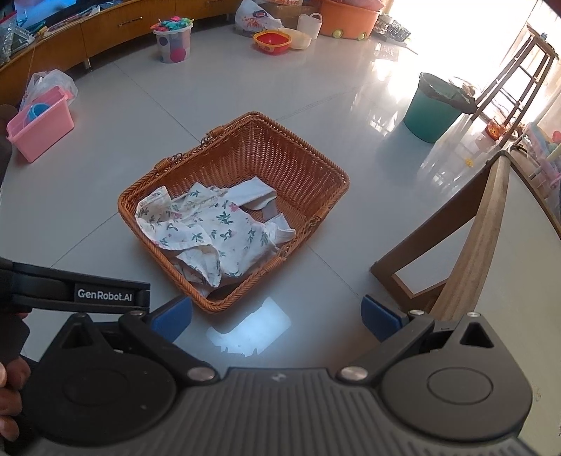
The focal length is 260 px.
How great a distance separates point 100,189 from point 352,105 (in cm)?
107.0

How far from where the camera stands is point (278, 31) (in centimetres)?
116.8

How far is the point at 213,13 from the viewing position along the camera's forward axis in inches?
46.19

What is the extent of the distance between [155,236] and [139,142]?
0.517 metres

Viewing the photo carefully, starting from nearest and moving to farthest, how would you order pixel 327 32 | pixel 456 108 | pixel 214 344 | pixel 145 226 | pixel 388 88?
1. pixel 145 226
2. pixel 214 344
3. pixel 456 108
4. pixel 388 88
5. pixel 327 32

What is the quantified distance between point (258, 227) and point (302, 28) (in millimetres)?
1611

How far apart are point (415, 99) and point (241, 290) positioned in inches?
43.16

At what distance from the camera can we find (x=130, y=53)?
109.6cm

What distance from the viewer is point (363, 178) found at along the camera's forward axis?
831 mm

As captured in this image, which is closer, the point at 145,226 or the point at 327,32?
the point at 145,226

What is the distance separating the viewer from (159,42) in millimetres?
954

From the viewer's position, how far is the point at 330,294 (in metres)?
0.628

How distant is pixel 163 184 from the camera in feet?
1.902

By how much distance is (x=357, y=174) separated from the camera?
2.741 feet

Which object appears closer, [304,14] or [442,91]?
[442,91]

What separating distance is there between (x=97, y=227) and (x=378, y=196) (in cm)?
86.8

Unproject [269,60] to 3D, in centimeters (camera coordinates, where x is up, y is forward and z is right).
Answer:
(90.5, 115.1, -3.9)

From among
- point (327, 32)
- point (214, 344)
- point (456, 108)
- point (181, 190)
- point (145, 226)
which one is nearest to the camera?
point (145, 226)

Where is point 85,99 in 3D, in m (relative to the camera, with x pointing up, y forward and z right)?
(0.641, 0.864, -0.915)

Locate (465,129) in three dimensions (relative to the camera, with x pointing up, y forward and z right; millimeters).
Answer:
(659, 1230, 1188)

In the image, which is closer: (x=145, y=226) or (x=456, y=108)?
(x=145, y=226)

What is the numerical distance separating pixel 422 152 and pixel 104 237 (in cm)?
122.8

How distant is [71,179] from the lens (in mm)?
664
